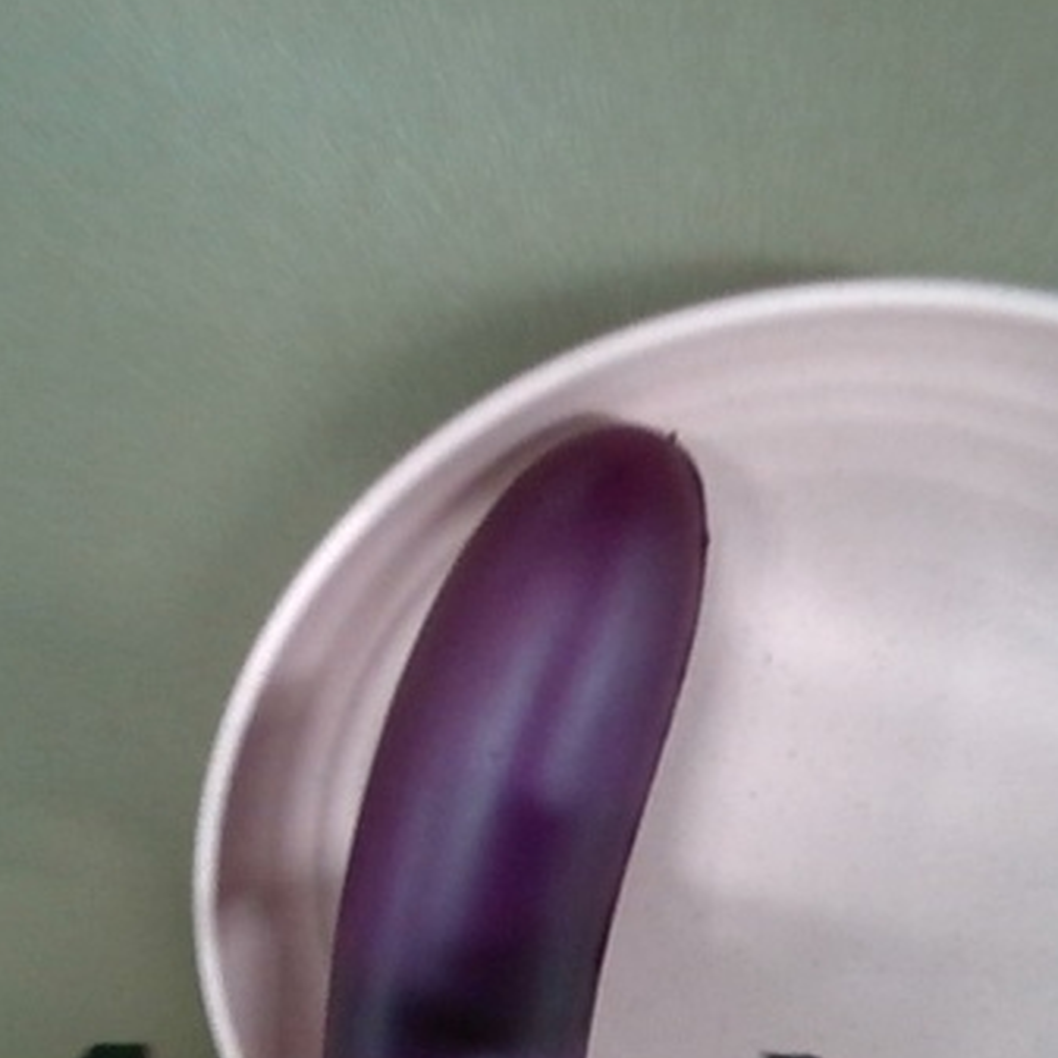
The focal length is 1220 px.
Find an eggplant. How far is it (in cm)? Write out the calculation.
Location: (525, 729)
Edges: (344, 897), (603, 945)
Span in pixels = √((603 - 344)² + (945 - 897)²) = 263 px
Physical span ≈ 3.5 cm
Distance from the camera = focal length · physical span / span in pixels = 1220 · 3.5 / 263 = 16.2 cm
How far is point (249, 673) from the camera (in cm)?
18.1
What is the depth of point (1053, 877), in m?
0.193
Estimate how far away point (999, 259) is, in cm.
17.4
